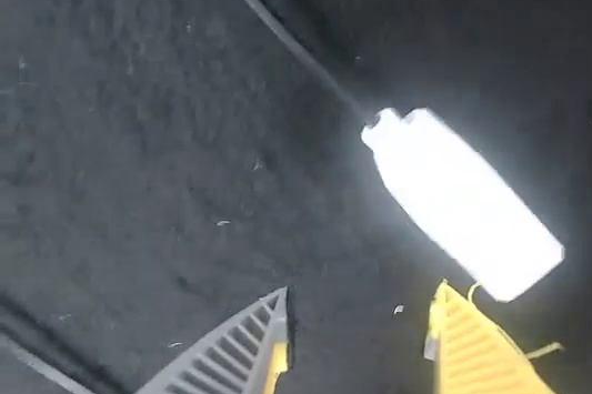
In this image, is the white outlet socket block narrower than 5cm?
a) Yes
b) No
a)
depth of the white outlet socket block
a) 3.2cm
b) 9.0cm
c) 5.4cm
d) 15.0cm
d)
